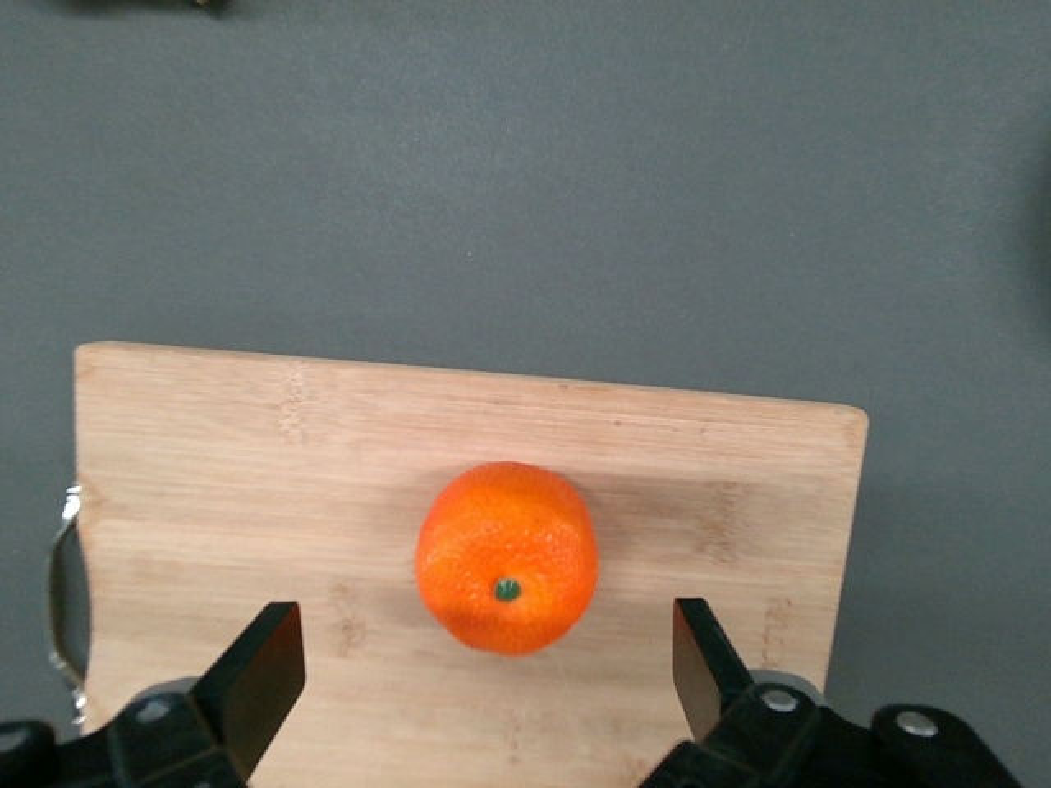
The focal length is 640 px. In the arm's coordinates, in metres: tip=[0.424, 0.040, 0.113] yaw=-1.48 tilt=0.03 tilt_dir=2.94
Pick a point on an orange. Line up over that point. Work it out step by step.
Orange: at (504, 549)
Where the gripper would land: (501, 565)
Error right in the picture ~ 0.001 m
Error up in the picture ~ 0.006 m
Picture right, in the arm's axes = (cos(yaw), sin(yaw)) = (cos(-1.48), sin(-1.48)) = (0.091, -0.996)
Picture up, in the arm's axes = (-sin(yaw), cos(yaw)) = (0.996, 0.091)
Move = error right * picture right + error up * picture up = 0.001 * (0.091, -0.996) + 0.006 * (0.996, 0.091) = (0.006, 0.000) m
Goal = tip + move = (0.424, 0.040) + (0.006, 0.000) = (0.430, 0.040) m
Length of the move = sqrt(0.006**2 + 0.000**2) = 0.006 m
Already lined up (within 0.02 m)? 0.006 < 0.02, so yes
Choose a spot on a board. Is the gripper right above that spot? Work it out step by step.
Board: at (250, 480)
Where the gripper would land: (501, 565)
Error right in the picture ~ -0.110 m
Error up in the picture ~ 0.018 m
Picture right, in the arm's axes = (cos(yaw), sin(yaw)) = (cos(-1.48), sin(-1.48)) = (0.091, -0.996)
Picture up, in the arm's axes = (-sin(yaw), cos(yaw)) = (0.996, 0.091)
Move = error right * picture right + error up * picture up = -0.110 * (0.091, -0.996) + 0.018 * (0.996, 0.091) = (0.008, 0.111) m
Goal = tip + move = (0.424, 0.040) + (0.008, 0.111) = (0.432, 0.151) m
Length of the move = sqrt(0.008**2 + 0.111**2) = 0.111 m
Lined up (within 0.02 m)? 0.111 >= 0.02, so no
